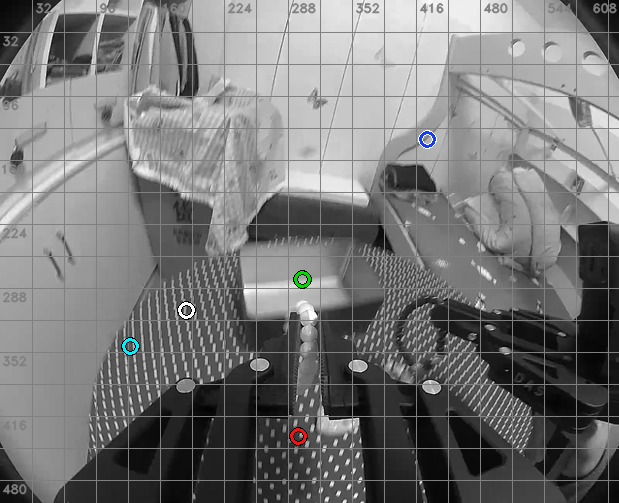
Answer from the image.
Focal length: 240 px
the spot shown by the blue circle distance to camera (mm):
1374
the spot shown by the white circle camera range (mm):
261
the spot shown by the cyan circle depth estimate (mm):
202
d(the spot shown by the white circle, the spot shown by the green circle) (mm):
158
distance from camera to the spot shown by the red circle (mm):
178
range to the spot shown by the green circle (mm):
322
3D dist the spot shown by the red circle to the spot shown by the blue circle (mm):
1764
